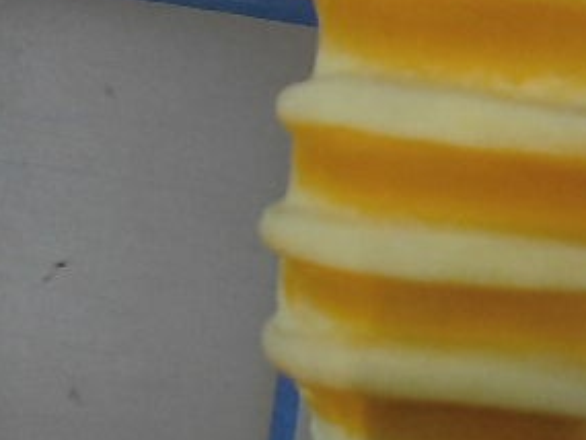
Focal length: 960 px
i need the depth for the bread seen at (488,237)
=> 0.123 m.
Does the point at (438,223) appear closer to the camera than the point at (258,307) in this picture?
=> Yes.
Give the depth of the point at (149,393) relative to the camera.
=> 0.385 m.
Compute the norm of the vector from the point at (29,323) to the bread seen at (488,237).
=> 0.296 m.
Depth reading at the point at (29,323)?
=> 0.387 m.
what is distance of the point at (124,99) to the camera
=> 0.362 m.
